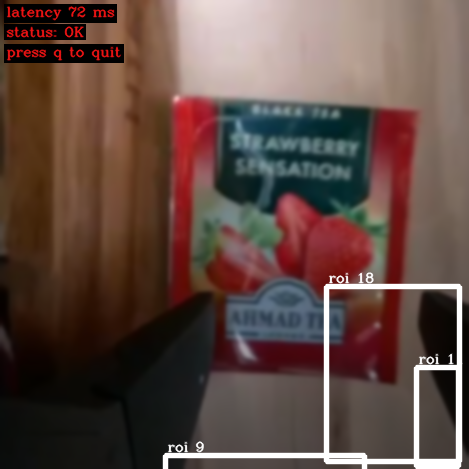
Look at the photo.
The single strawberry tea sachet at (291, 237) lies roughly 2.0 centimetres from the fingertips.
